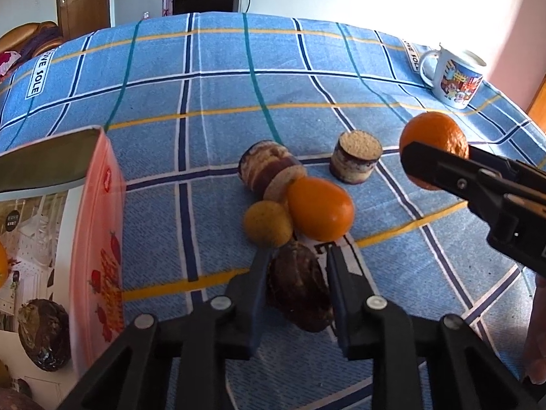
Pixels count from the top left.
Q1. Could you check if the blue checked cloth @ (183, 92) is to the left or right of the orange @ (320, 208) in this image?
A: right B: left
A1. B

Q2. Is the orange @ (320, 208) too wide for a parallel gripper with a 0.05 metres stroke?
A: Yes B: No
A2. B

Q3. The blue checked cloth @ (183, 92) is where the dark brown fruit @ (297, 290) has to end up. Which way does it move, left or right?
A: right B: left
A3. B

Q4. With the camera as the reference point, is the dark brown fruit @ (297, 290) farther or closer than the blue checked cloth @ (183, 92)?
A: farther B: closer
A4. B

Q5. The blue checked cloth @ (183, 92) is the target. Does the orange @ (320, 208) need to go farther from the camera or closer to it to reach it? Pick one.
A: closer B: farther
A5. B

